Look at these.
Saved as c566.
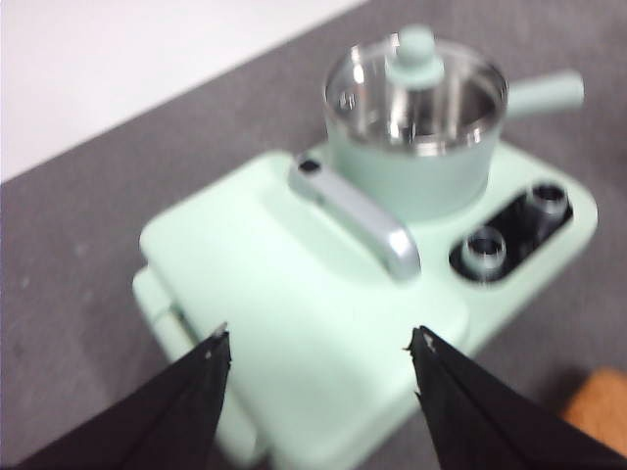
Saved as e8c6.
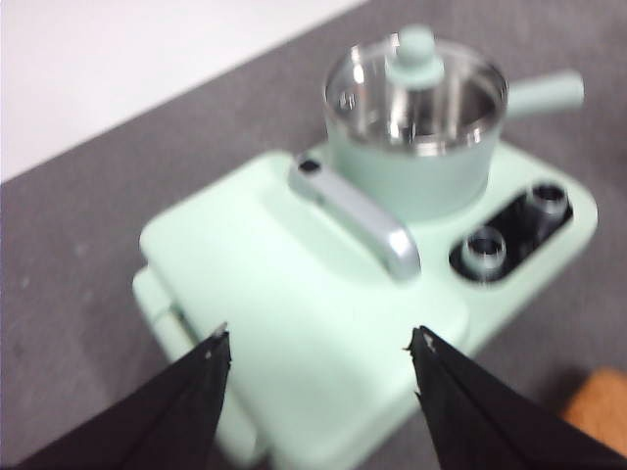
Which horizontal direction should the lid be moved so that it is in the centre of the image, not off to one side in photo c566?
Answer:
Left.
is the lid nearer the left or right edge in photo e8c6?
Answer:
Right.
